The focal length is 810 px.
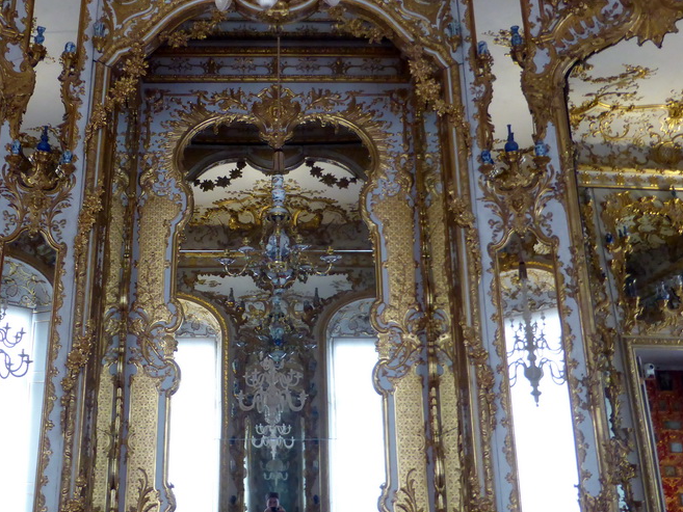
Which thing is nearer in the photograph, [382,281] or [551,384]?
[551,384]

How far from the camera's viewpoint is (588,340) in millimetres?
4194

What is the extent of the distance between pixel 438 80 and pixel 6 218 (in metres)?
2.63

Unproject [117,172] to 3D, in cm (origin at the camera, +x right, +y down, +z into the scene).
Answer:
(-140, -52, 499)

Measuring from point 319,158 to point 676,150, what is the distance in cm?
206

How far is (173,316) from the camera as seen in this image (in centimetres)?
485

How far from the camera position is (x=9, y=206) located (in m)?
4.21

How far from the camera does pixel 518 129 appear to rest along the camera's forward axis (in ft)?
15.2

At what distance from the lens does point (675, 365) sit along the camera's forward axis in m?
4.02

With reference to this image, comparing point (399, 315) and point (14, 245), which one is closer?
point (14, 245)

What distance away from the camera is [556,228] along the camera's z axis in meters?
4.41

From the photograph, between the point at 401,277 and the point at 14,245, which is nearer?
the point at 14,245

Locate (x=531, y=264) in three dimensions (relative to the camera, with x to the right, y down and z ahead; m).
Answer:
(1.00, 0.04, 4.40)

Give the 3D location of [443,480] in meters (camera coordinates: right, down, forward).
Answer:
(0.57, 1.26, 4.65)

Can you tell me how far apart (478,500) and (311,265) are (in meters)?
1.64

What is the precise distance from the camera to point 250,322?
4790 mm

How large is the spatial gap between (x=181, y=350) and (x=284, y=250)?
86 cm

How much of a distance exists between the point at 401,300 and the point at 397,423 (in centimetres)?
73

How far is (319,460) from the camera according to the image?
460 centimetres

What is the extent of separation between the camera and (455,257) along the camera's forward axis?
15.3ft

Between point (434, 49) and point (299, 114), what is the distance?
958 mm
